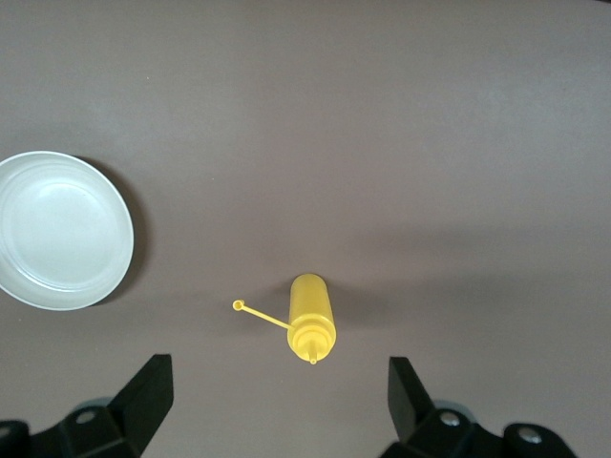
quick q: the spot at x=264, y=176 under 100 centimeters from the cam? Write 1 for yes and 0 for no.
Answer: 1
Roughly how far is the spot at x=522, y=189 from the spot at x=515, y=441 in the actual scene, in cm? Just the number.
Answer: 45.5
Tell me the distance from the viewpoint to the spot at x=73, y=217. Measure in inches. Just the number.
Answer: 18.4
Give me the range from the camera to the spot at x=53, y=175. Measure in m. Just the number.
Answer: 0.453
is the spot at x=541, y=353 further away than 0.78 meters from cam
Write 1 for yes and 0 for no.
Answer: 0
